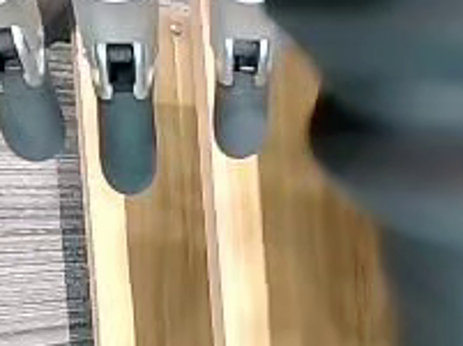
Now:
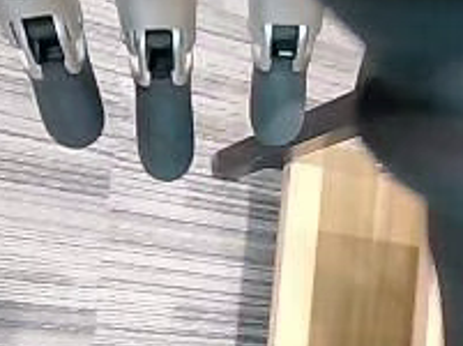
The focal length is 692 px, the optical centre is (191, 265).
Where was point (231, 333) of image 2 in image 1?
[55, 227]
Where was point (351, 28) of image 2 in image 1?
on the gripper
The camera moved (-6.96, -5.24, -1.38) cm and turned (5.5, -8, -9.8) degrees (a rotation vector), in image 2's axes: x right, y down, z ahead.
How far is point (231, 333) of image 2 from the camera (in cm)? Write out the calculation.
Same point in image 1: (55, 227)
Lens distortion: small
Without the rotation = (55, 227) rotated by (-5.5, 8, 9.8) degrees = (156, 279)
Disparity in x = 156 - 231 = -75 px
Pixels from centre = 156 - 191 = -35 px
Depth = (focal length * move right - pixels from centre * move ahead) / disparity = (692 * (-6.96) - (-35) * (-1.38)) / (-75) = (-4816.32 - 48.3) / (-75) = -4864.62 / (-75) = 64.9 cm
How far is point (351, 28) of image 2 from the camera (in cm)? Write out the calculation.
Same point in image 1: it moves with the camera, so can't triangulate
Estimated depth ≈ 5.7 cm
